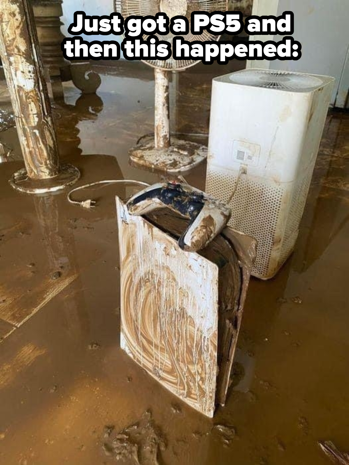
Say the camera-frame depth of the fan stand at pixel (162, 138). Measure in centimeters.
The range from the camera to the fan stand at pixel (162, 138) is 191.6 cm.
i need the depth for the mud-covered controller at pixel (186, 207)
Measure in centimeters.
The photo places the mud-covered controller at pixel (186, 207) at a depth of 91.1 cm.
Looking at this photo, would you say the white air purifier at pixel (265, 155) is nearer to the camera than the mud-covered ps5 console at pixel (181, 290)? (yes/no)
No
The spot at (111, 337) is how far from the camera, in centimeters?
The distance from the camera to the spot at (111, 337) is 117.5 cm.
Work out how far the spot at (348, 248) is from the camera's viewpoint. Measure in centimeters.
The depth at the spot at (348, 248) is 143.1 cm.
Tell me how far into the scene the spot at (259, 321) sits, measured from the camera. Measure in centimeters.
The z-distance from the camera to the spot at (259, 321) is 120.8 cm.
